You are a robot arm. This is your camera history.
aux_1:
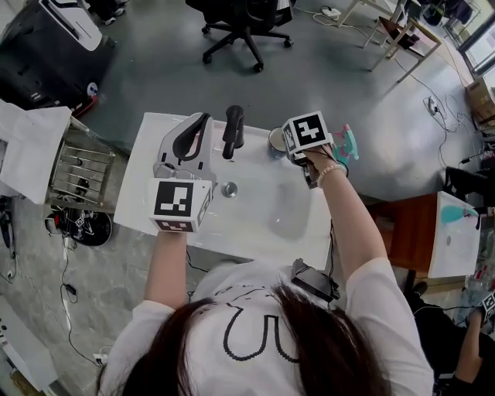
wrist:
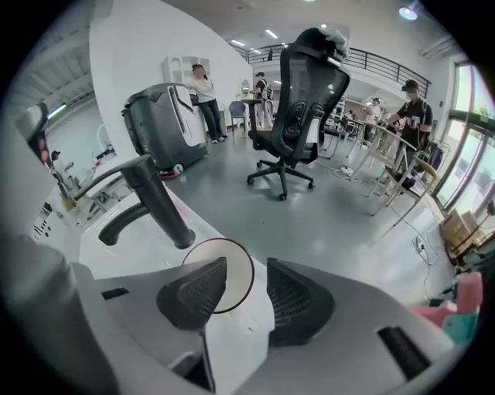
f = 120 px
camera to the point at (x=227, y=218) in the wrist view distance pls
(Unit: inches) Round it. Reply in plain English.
Relative to the camera, the point at (x=227, y=218) in the wrist view sits at a depth of 35 inches.

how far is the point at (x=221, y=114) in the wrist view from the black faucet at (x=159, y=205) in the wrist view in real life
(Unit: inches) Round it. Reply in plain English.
The distance from the black faucet at (x=159, y=205) in the wrist view to the point at (x=221, y=114) in the wrist view is 110 inches.

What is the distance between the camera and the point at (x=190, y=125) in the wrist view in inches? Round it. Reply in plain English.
The range from the camera to the point at (x=190, y=125) in the wrist view is 49 inches.

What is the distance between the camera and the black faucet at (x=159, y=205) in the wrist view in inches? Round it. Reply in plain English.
The camera sees the black faucet at (x=159, y=205) in the wrist view at a depth of 6 inches.

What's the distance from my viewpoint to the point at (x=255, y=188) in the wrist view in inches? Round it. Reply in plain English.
The point at (x=255, y=188) in the wrist view has a depth from the camera of 44 inches.

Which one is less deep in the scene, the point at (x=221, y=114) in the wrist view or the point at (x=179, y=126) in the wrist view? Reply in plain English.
In the comparison between the point at (x=221, y=114) in the wrist view and the point at (x=179, y=126) in the wrist view, the closer to the camera is the point at (x=179, y=126) in the wrist view.

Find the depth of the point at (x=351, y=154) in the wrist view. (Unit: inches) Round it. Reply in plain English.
The distance between the camera and the point at (x=351, y=154) in the wrist view comes out to 76 inches.

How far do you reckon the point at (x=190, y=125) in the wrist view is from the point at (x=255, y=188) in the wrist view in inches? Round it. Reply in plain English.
The distance of the point at (x=190, y=125) in the wrist view from the point at (x=255, y=188) in the wrist view is about 45 inches.

